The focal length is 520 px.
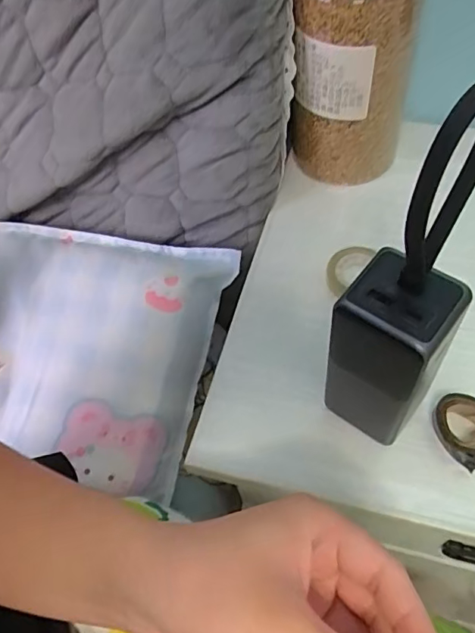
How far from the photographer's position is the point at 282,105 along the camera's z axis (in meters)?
0.42

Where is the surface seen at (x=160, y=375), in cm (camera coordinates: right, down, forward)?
(-6.6, 5.1, 44.3)

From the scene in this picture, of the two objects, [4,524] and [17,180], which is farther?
[17,180]

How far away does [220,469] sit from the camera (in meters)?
0.34

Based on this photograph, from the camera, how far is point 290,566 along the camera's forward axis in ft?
0.68

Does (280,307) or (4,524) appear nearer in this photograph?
(4,524)

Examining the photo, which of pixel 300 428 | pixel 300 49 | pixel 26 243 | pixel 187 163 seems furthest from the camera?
pixel 26 243

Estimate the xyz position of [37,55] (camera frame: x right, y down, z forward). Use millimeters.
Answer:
(-160, -208, 426)

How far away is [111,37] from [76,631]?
16.35 inches

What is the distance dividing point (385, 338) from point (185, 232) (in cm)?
28.9

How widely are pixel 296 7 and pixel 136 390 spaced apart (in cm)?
31.8

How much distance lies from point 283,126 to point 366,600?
35.0 cm

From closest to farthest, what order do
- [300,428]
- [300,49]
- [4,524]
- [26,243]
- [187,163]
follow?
1. [4,524]
2. [300,428]
3. [300,49]
4. [187,163]
5. [26,243]

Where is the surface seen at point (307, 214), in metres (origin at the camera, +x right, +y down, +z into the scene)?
(0.063, -0.090, 0.465)

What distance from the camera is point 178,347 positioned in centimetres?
45.1

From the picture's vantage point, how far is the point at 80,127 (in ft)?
1.42

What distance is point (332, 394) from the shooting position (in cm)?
34.2

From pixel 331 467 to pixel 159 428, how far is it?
0.16 m

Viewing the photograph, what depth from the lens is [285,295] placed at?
16.40 inches

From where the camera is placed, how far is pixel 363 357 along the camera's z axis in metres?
0.27

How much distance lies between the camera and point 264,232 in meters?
0.47

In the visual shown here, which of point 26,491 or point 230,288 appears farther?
point 230,288
